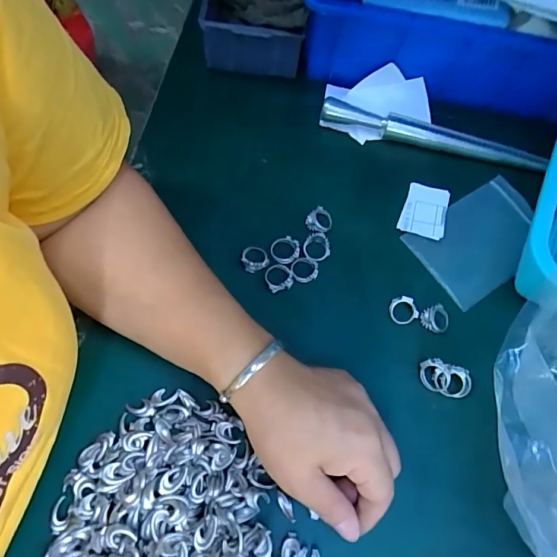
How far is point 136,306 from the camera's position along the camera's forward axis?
0.268 metres

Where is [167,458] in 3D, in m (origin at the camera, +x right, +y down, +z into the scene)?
(-0.071, 0.115, 0.270)

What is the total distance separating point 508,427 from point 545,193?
7.59 inches

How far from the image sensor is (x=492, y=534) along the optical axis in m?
0.276

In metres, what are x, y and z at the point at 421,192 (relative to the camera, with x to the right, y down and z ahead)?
(0.128, -0.077, 0.378)

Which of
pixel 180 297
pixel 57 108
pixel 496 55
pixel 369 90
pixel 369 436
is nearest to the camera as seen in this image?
pixel 57 108

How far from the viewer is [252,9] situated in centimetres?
41.7

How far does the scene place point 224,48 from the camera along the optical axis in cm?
41.1

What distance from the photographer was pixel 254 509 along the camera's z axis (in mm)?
270

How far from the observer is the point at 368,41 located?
37.0 centimetres

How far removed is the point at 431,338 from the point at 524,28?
10.16 inches

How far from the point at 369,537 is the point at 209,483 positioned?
4.33 inches

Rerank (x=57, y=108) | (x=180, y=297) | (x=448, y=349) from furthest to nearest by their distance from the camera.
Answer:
(x=448, y=349)
(x=180, y=297)
(x=57, y=108)

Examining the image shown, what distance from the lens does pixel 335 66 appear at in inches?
15.81

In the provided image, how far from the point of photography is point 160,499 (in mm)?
256

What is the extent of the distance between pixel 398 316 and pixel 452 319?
4.2 centimetres

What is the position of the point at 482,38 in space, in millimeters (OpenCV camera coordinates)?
(168, -198, 349)

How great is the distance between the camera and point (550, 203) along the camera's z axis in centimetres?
29.9

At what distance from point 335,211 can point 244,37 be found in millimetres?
184

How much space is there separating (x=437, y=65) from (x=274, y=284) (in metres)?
0.246

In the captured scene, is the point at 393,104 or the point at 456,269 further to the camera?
the point at 393,104

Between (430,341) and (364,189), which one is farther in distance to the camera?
(364,189)

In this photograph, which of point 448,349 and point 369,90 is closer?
point 448,349
